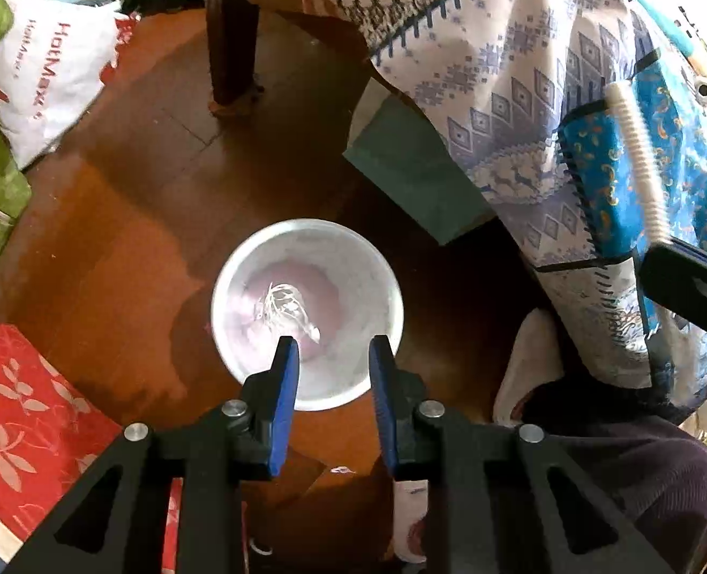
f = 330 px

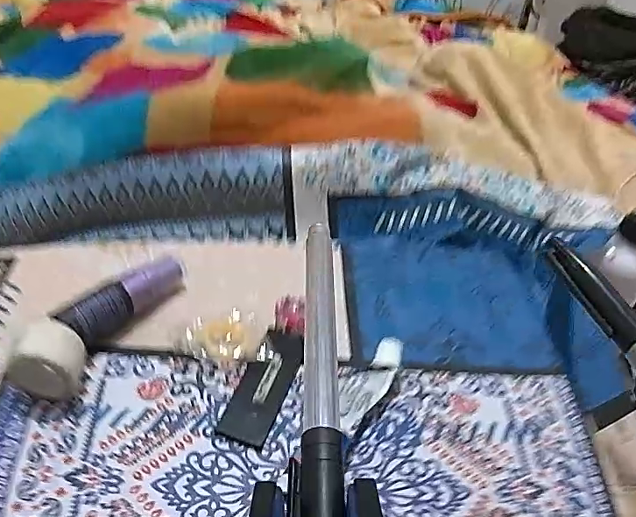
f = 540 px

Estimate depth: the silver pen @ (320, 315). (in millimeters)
154 millimetres

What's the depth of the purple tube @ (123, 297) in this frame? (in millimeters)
276 millimetres

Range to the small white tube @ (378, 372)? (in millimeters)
278 millimetres

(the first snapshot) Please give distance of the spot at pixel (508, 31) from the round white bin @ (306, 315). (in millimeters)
412 millimetres

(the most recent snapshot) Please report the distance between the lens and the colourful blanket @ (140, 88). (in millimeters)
455 millimetres

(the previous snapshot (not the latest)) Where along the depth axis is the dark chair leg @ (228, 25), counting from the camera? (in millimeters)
280 millimetres

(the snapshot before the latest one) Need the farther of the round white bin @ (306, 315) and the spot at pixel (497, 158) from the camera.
the round white bin @ (306, 315)

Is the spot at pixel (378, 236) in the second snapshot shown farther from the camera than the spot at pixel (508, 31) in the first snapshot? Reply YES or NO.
YES

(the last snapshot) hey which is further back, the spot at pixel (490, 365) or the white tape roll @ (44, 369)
the spot at pixel (490, 365)

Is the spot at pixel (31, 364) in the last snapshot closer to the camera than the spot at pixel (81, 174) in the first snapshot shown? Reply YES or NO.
YES

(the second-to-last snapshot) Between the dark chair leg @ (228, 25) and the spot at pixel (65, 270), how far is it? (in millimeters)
440 millimetres

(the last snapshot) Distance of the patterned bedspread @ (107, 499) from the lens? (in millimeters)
206 millimetres

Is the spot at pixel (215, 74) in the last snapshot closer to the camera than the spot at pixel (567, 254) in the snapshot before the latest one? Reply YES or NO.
NO

